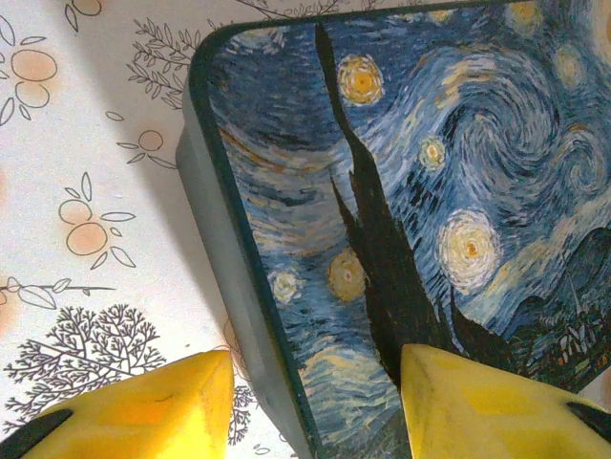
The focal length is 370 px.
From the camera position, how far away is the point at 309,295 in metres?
0.081

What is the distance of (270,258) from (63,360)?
9.8cm

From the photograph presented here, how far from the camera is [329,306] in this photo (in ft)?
0.273

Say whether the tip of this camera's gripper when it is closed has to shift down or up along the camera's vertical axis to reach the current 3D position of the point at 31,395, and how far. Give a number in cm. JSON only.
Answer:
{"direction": "down", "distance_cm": 2.0}

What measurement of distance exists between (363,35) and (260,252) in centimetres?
5.9

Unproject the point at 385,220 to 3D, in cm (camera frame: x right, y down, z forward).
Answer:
(1.9, -0.2, 9.1)

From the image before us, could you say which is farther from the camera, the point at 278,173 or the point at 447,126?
the point at 447,126

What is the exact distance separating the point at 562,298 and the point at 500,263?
3.2 cm

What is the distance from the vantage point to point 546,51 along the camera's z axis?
0.122 m

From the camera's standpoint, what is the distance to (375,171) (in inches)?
3.58

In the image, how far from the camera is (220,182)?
0.075 m

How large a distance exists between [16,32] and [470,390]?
17.0 cm

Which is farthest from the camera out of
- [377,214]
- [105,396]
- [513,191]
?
[513,191]

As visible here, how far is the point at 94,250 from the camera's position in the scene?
0.431 ft

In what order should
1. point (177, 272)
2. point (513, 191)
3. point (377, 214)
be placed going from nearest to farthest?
point (377, 214)
point (513, 191)
point (177, 272)

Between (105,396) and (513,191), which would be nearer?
(105,396)

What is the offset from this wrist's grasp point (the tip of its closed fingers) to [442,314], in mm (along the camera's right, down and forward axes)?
(33, -12, 4)

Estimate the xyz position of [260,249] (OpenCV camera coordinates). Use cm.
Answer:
(-1.0, 0.4, 7.7)

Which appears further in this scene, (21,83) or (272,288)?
(21,83)

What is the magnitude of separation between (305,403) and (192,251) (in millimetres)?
84

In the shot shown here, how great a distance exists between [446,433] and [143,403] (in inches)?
2.22

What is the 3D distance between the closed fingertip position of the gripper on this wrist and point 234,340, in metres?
0.066

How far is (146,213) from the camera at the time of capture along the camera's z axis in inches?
5.46

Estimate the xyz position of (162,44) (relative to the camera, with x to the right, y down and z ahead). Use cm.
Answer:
(-5.7, -7.2, 14.3)

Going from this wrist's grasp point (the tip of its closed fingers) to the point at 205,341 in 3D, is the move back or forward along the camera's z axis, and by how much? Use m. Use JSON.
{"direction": "forward", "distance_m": 0.052}

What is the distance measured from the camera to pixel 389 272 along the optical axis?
0.091 metres

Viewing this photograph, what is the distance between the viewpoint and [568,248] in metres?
0.122
